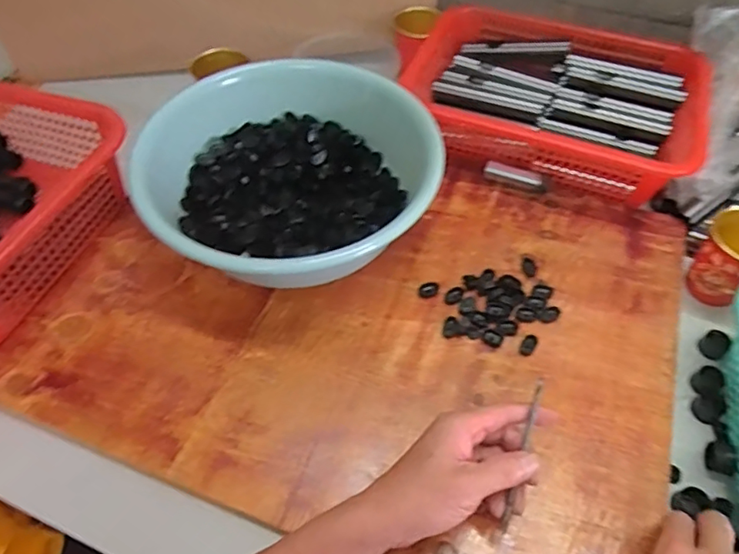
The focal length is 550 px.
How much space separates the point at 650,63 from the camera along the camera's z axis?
2.299 feet

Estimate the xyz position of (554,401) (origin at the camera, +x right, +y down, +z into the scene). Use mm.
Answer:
(166, 111, 492)

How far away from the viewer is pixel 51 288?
0.554 m

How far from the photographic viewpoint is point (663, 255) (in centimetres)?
58.7

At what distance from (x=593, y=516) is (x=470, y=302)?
0.703ft

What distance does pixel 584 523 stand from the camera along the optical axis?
0.432 m

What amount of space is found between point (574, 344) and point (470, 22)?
0.455 m

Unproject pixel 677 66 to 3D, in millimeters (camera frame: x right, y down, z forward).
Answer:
(384, -263, 685)

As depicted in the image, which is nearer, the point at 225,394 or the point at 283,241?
the point at 225,394

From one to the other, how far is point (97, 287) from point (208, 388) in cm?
17.2

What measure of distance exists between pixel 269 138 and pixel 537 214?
0.319 meters

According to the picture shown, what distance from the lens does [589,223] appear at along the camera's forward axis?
0.615 m

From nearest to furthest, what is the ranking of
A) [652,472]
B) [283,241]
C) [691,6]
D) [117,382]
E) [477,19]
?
[652,472] → [117,382] → [283,241] → [691,6] → [477,19]

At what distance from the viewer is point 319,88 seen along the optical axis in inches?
24.96

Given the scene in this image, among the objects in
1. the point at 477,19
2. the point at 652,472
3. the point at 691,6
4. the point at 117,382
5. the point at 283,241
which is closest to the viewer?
the point at 652,472

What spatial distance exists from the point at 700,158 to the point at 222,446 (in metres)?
0.555

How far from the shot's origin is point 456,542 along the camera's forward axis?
0.421 m

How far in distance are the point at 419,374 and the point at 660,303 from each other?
10.17 inches

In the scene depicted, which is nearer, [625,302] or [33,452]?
[33,452]

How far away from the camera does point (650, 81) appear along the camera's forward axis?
2.203 ft

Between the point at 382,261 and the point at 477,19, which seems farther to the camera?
the point at 477,19

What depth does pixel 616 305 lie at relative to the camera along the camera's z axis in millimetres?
551

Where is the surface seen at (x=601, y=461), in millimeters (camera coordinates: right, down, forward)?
(195, 155, 461)
